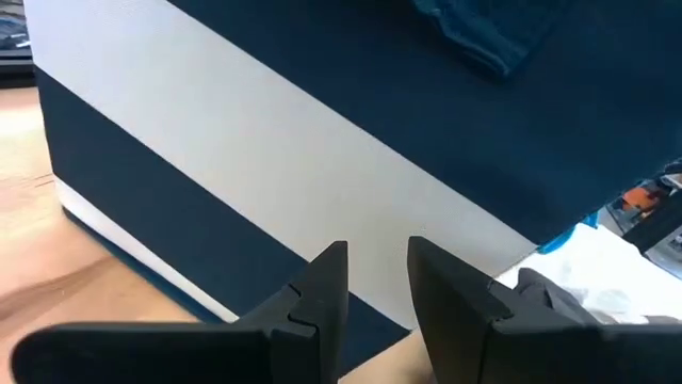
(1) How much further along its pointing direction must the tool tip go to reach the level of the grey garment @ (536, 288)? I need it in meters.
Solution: 0.104 m
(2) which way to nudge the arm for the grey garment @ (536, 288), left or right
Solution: right
